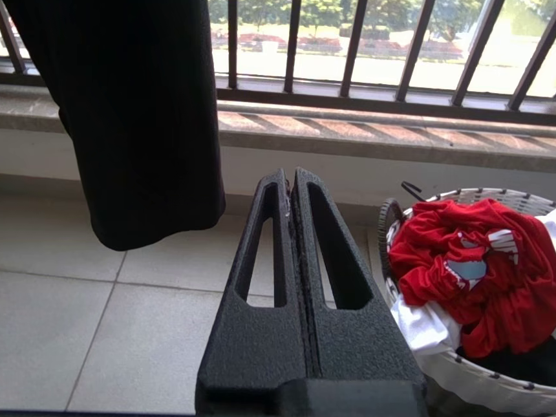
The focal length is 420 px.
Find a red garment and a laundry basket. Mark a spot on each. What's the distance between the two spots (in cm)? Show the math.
Red garment: pixel (508, 306), depth ≈ 51.6 cm
Laundry basket: pixel (474, 392), depth ≈ 55.1 cm
Offset in the image plane ≈ 12.6 cm
Depth offset = 55.1 - 51.6 = 3.5 cm
Distance = √(offset in the image plane² + depth offset²) = √(12.6² + 3.5²) = 13.1 cm
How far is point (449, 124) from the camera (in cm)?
95.8
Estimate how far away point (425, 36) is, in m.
0.883
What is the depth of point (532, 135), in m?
0.951
